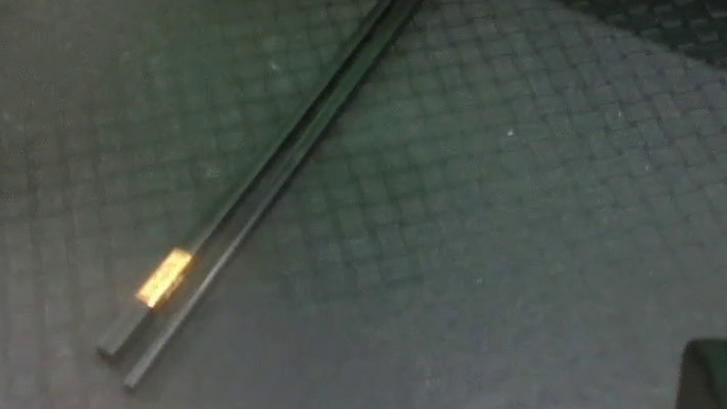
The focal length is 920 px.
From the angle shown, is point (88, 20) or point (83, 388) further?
point (88, 20)

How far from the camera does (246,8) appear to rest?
36.7cm

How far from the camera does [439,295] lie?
299mm

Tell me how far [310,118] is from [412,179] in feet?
0.15

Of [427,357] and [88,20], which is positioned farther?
[88,20]

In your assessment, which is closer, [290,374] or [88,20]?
[290,374]

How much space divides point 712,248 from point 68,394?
209 mm

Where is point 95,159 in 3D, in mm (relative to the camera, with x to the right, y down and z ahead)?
(-92, -16, 328)

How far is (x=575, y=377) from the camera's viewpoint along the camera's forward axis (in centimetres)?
28.2

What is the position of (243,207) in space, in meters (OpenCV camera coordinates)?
(-0.040, 0.001, 0.315)

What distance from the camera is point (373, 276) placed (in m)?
0.30

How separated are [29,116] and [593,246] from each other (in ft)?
0.67

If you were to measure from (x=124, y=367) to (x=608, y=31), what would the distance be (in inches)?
8.62

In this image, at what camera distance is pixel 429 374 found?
283mm

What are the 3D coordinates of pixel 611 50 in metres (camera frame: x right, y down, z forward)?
(0.097, -0.061, 0.356)

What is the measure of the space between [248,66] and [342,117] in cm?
4.3

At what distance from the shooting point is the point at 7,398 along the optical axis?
281mm

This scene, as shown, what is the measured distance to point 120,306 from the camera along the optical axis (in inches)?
11.69

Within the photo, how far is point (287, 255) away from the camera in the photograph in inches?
12.06

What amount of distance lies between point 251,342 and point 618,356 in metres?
0.11

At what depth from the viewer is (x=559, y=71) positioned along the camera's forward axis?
35.0 cm
